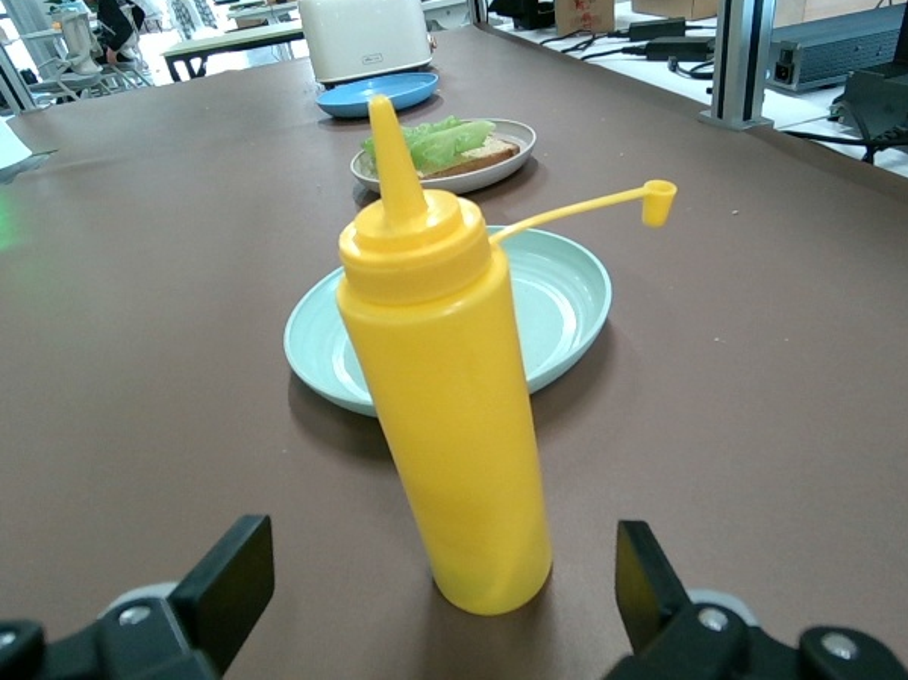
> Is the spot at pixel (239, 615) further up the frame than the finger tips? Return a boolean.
False
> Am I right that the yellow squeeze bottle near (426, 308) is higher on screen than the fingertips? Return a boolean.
True
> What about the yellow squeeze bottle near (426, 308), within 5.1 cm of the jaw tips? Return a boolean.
False
